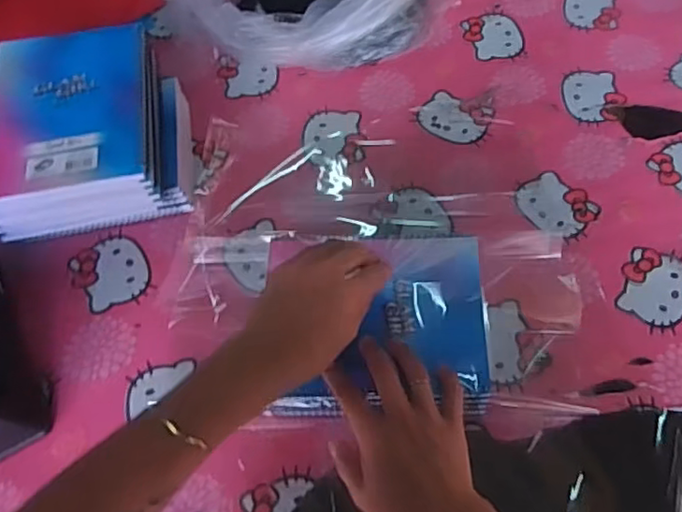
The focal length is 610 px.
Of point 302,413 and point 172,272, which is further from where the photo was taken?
point 172,272

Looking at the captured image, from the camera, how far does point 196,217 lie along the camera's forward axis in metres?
0.662

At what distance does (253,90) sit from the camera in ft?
2.469

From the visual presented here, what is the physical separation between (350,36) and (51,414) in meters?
0.504

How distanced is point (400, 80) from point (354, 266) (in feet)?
1.185

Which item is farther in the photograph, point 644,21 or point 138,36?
point 644,21

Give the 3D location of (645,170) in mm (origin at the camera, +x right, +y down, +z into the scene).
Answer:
(347, -98, 656)

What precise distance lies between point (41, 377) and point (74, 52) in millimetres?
326

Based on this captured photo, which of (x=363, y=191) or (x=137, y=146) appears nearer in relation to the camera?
(x=137, y=146)

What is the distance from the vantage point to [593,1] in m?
0.773

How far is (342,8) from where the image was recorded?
0.684 m

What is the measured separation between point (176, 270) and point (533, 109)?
450 mm

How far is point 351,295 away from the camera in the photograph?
444 mm

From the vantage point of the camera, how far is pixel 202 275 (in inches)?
25.34

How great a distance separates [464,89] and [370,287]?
1.221 feet

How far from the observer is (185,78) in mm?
773

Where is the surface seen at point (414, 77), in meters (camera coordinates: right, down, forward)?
(0.094, -0.226, 0.737)

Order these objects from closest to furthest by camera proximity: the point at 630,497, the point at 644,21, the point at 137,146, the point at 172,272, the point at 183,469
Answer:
the point at 183,469
the point at 630,497
the point at 137,146
the point at 172,272
the point at 644,21

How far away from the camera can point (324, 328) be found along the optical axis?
43.3 cm

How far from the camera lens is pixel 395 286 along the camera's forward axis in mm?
557

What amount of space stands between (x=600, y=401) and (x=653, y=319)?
0.340 ft

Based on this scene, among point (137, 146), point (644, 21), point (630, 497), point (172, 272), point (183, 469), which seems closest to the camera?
point (183, 469)

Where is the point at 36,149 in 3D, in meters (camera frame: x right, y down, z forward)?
(-0.285, -0.103, 0.590)
